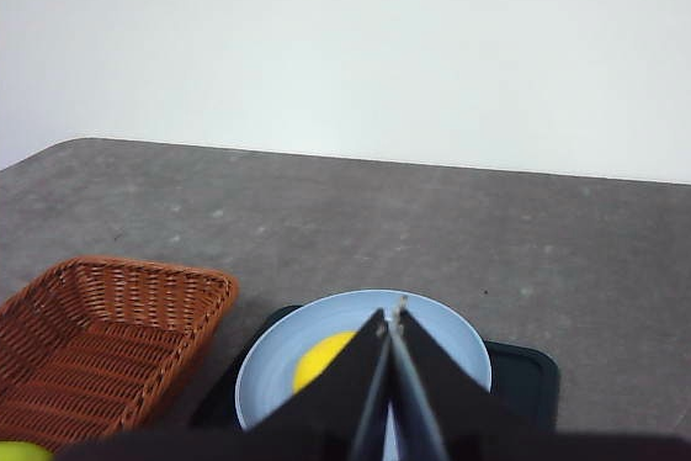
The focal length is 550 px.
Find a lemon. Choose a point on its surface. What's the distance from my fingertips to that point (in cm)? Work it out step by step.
Where the fingertips would meet: at (394, 349), depth ≈ 12.3 cm
Lemon: at (319, 350), depth ≈ 41.8 cm
Forward = object depth - fingertip depth = 41.8 - 12.3 = 29.5 cm
Right of the fingertips ≈ -5.4 cm
Down from the fingertips ≈ 7.2 cm
Total distance = √(forward² + right² + down²) = √(29.5² + (-5.4)² + 7.2²) = 30.8 cm
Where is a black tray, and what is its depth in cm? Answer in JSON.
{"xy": [524, 372], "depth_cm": 46.2}
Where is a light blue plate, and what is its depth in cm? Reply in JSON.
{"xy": [264, 385], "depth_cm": 44.5}
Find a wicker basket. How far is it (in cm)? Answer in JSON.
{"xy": [102, 335], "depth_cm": 52.1}
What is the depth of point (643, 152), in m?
0.739
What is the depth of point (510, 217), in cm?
68.9
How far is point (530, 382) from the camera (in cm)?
45.2
